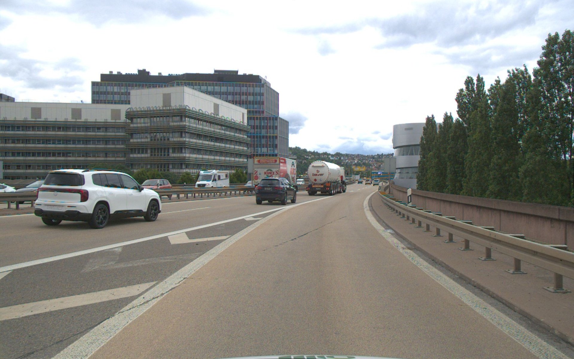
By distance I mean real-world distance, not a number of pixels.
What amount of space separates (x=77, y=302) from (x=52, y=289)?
2.43 ft

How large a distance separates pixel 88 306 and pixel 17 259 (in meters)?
4.05

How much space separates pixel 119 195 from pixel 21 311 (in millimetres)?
9919

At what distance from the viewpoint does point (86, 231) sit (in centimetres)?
1350

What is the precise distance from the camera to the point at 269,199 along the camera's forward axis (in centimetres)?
2846

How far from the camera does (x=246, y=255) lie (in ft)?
32.7

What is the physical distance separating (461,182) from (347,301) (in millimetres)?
73658

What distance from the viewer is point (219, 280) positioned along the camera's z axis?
7437 millimetres

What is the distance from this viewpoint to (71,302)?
19.5 feet

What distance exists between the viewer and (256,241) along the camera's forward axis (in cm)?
1216

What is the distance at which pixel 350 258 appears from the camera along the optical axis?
32.4ft

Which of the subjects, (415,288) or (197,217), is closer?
(415,288)

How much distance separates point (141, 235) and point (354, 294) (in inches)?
312

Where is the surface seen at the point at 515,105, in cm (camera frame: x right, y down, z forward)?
(2184, -659, 4705)

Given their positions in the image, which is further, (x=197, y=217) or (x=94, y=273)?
(x=197, y=217)

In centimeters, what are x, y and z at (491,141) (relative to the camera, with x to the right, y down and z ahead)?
(2298, -385, 5543)

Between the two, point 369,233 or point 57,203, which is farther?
point 369,233

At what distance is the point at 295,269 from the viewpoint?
27.9 feet

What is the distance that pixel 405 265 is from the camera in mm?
9228

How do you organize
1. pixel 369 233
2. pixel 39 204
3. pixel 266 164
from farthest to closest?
1. pixel 266 164
2. pixel 369 233
3. pixel 39 204

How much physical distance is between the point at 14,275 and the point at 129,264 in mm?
1808

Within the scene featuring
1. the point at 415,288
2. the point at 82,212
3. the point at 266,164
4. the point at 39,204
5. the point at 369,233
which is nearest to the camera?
the point at 415,288

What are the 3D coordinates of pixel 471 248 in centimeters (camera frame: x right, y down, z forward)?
(398, 151, 1066)
